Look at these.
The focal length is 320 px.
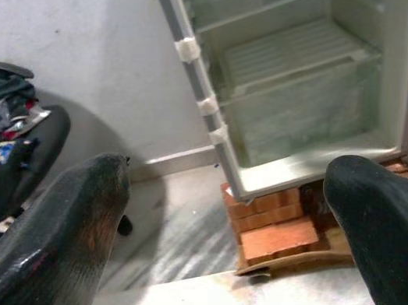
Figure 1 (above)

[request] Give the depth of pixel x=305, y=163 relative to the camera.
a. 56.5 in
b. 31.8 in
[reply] b
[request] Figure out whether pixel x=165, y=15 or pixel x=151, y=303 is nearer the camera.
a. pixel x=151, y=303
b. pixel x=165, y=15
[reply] b
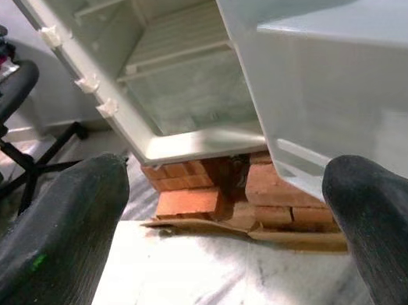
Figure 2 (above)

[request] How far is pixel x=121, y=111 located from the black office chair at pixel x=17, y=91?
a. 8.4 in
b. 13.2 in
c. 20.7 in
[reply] c
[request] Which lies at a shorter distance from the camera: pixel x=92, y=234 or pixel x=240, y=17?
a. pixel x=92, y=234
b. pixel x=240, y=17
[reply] a
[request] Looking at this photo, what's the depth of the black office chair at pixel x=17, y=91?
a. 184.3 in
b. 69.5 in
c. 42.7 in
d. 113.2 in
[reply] c
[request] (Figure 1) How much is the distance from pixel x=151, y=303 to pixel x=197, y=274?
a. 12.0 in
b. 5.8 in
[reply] b
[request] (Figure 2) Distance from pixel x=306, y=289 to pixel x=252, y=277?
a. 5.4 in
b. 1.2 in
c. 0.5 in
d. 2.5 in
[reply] a
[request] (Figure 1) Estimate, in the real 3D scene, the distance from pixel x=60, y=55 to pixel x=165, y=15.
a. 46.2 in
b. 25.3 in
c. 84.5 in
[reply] b
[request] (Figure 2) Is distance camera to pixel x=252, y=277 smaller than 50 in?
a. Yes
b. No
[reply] a
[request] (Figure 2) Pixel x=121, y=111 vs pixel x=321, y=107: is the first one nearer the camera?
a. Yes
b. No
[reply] b
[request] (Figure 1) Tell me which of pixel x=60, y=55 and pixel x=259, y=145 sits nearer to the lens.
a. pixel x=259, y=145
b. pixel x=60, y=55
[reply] a
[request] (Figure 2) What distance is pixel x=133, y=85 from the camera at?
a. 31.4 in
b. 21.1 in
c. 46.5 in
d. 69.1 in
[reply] a
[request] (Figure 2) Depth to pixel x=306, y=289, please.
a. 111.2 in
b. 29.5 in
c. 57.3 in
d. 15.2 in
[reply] b
